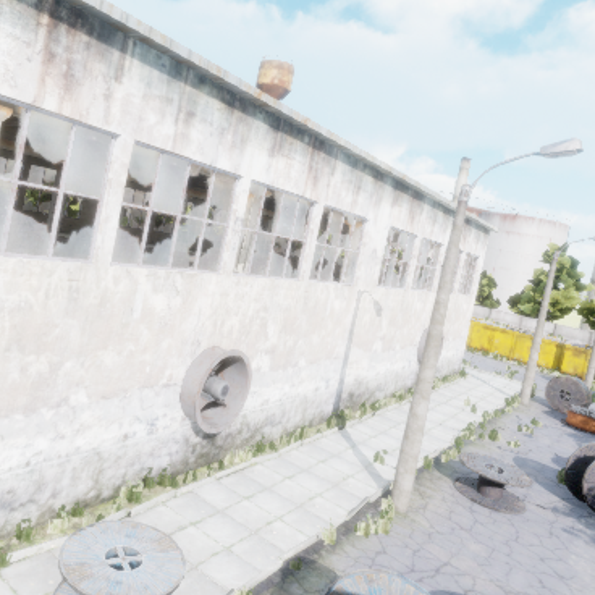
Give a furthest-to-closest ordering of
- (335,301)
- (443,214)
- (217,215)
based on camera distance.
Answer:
1. (217,215)
2. (443,214)
3. (335,301)

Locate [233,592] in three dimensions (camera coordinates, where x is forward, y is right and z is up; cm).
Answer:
(992, -124, -531)

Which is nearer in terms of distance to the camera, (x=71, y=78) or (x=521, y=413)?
(x=71, y=78)

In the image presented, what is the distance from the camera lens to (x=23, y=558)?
9.37 meters

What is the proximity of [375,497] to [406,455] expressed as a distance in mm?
1552

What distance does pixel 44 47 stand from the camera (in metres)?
7.89

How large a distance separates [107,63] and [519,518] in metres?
16.5

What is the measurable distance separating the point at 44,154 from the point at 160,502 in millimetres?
18728

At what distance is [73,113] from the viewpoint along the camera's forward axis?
28.4 feet

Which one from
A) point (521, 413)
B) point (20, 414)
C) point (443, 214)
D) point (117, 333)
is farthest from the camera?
point (521, 413)

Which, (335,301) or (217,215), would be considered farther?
(217,215)

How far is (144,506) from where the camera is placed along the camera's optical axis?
11.8 meters

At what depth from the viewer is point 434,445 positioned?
21.3 m

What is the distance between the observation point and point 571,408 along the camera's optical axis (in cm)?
2985

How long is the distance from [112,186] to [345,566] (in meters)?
9.41

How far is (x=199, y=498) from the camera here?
1300cm

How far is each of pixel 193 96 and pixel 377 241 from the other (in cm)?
1181

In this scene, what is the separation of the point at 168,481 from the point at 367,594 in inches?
249

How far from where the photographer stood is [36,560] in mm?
9427

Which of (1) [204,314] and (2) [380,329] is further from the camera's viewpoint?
(2) [380,329]

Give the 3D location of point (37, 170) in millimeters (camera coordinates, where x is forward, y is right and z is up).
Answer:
(36746, -19974, 9772)

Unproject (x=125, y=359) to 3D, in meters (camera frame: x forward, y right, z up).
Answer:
(11.20, -3.84, -1.34)

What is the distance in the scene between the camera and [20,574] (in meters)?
8.99
